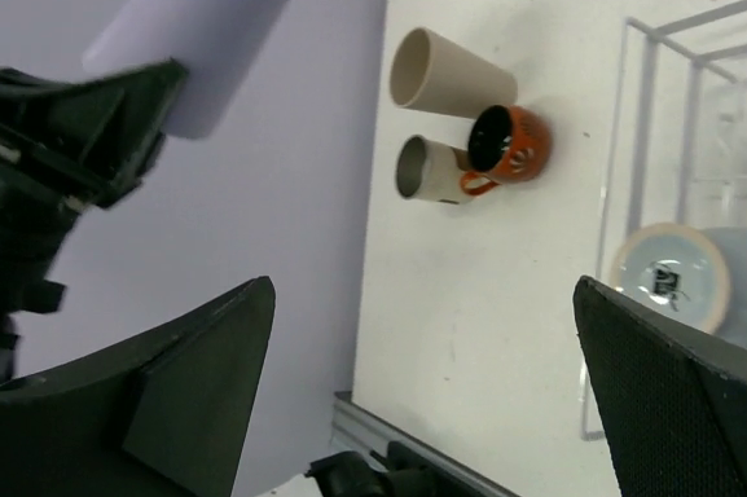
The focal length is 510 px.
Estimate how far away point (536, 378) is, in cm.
50.4
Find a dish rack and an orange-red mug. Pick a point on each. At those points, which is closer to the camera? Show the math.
Dish rack: at (720, 127), depth ~ 38.4 cm
Orange-red mug: at (519, 133), depth ~ 49.5 cm
Comparison: 38.4 < 49.5
Closer: dish rack
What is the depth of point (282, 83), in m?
0.839
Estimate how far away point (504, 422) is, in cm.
53.2
